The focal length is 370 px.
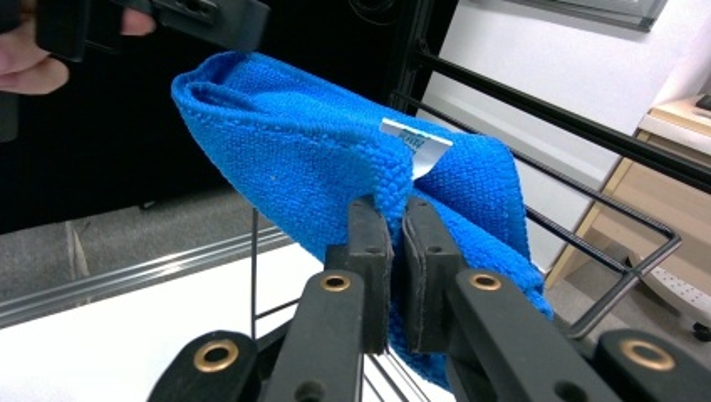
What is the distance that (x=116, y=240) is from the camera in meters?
1.266

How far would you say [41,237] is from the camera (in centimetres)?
122.2

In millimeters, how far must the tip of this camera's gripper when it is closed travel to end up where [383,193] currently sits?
17

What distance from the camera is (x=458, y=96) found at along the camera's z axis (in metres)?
1.460

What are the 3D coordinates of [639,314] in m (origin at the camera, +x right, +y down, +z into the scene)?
(1.057, 0.415, 1.334)

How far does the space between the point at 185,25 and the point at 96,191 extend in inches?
50.31

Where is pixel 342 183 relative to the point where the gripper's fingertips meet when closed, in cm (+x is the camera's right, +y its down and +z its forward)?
(-1.3, -1.4, 0.9)

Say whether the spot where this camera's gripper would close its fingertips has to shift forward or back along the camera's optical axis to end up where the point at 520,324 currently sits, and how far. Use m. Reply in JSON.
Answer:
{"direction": "back", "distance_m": 0.056}

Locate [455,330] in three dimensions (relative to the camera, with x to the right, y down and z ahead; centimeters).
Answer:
(2.0, 2.5, 7.1)

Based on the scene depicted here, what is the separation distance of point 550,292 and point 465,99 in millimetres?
804

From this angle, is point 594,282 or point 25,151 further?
point 594,282

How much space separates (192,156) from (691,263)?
1.599 meters

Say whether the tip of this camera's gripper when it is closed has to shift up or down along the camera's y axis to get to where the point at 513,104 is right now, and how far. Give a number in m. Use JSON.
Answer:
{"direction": "up", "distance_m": 0.276}

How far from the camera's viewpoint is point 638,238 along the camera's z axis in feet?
3.635

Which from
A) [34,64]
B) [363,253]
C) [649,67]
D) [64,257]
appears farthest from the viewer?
[64,257]

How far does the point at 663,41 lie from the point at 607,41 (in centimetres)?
12.5

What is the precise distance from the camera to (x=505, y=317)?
5.8 cm

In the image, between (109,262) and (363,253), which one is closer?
(363,253)

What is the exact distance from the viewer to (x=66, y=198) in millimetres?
1142

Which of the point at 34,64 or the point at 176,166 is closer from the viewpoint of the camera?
the point at 34,64

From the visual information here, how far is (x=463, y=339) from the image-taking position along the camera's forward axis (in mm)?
67

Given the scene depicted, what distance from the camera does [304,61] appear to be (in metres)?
1.264

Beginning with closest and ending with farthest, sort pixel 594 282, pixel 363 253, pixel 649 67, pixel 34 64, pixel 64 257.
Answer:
pixel 363 253 < pixel 34 64 < pixel 649 67 < pixel 64 257 < pixel 594 282

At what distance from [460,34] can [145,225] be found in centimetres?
139.0

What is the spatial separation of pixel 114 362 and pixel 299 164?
0.328 m

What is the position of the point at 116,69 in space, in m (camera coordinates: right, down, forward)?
(-0.668, -0.373, 1.016)

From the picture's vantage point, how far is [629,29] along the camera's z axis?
0.977m
